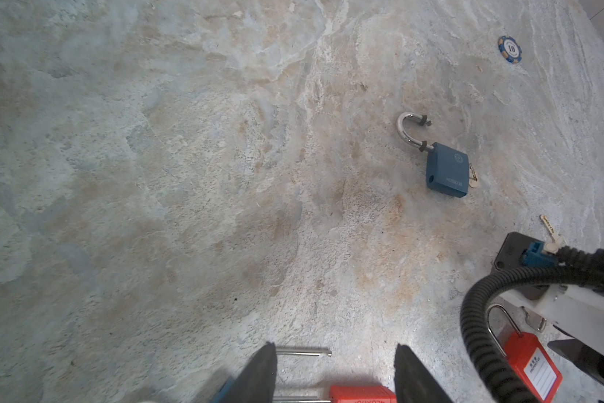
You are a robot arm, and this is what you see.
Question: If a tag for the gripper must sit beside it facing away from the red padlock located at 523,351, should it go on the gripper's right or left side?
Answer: left

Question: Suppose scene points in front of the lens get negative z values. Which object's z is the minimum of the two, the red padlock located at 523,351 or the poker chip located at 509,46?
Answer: the poker chip

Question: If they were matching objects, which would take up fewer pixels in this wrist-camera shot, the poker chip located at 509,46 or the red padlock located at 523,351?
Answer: the poker chip

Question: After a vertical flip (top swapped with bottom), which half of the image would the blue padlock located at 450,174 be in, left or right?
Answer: right

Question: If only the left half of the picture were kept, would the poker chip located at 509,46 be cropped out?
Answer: yes

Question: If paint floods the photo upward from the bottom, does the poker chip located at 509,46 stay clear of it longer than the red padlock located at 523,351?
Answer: yes

